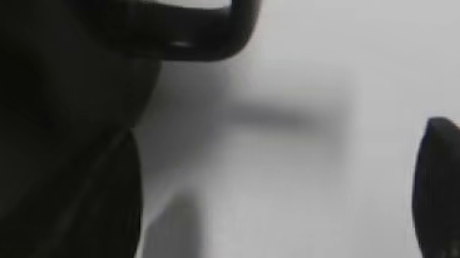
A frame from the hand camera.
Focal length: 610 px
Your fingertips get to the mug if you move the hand 4.2 cm left, 3.3 cm up and 0.3 cm back.
